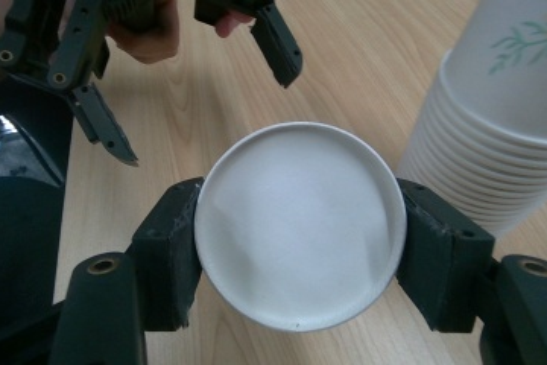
Need the closer of the top cup located at column 517, row 61 and the white paper cup located at column 300, row 219 to the camera.
A. the top cup B. the white paper cup
Answer: B. the white paper cup
How wide is the white paper cup located at column 300, row 219 from the gripper's point of view?
A. 5.2 centimeters B. 2.7 centimeters C. 10.2 centimeters
Answer: A. 5.2 centimeters
